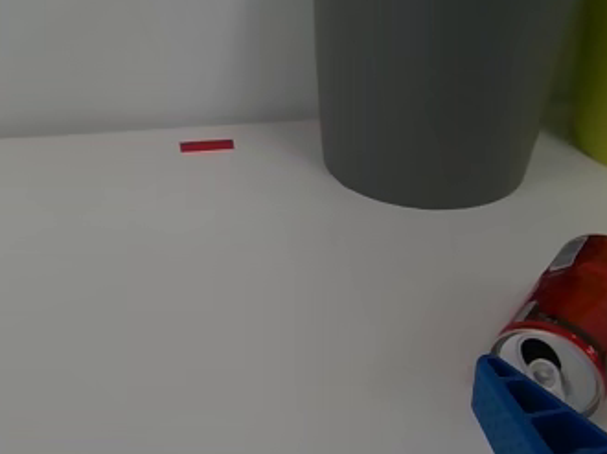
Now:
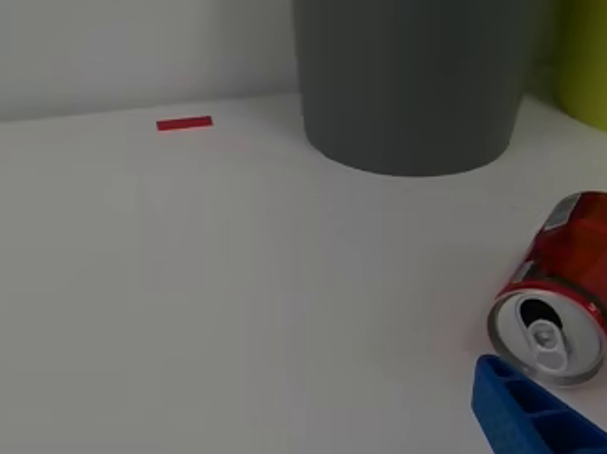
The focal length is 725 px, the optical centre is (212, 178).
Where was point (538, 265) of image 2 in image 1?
[540, 306]
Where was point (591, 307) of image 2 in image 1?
[589, 350]
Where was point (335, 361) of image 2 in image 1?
[340, 388]
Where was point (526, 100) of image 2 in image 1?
[542, 137]
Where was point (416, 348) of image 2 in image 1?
[419, 379]
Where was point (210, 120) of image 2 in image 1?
[232, 143]
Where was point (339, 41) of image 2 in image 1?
[359, 75]
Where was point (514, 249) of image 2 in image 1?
[521, 286]
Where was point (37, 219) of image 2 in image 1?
[61, 234]
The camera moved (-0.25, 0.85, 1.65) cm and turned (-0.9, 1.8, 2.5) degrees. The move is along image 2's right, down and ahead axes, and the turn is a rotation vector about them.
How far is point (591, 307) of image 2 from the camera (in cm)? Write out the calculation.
Match in image 1: (589, 350)
Lens distortion: small
Corrected for the turn = (589, 350) rotated by (0.9, -1.8, -2.5) degrees = (566, 320)
Disparity in x = 566 - 591 = -25 px
Pixels from centre = 566 - 212 = 354 px
Depth = (focal length * move right - pixels from centre * move ahead) / disparity = (725 * (-0.25) - 354 * 1.65) / (-25) = (-181.25 - 584.1) / (-25) = -765.35 / (-25) = 30.6 cm
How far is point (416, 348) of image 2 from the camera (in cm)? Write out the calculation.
Match in image 1: (419, 379)
Lens distortion: small
Corrected for the turn = (419, 379) rotated by (0.9, -1.8, -2.5) degrees = (402, 357)
Disparity in x = 402 - 416 = -14 px
Pixels from centre = 402 - 212 = 190 px
Depth = (focal length * move right - pixels from centre * move ahead) / disparity = (725 * (-0.25) - 190 * 1.65) / (-14) = (-181.25 - 313.5) / (-14) = -494.75 / (-14) = 35.3 cm
